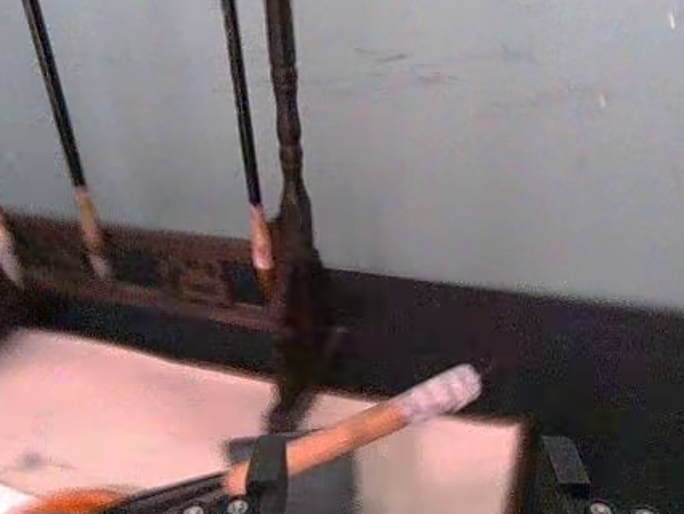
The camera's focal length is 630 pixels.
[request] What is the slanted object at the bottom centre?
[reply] A brush with a pale tip
[request] Which object, the brush at <333, 439> or pixel <150, 114>, has more distance to the camera? Answer in a sentence.
[reply] Pixel <150, 114> is the more distant one.
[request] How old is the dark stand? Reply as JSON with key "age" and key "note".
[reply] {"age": null, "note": "The stand's age can't be told from the photo."}
[request] Quick check: how far is pixel <400, 175> from the brush at <333, 439>? [inches] A rough figure will do. Tell me briefly.
[reply] Straight line: 11 inches.
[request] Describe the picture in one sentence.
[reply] A gripper's black fingers are at the bottom near a slanted brush with a pale tip, with more brushes hanging from a dark carved wooden stand against a grey wall.
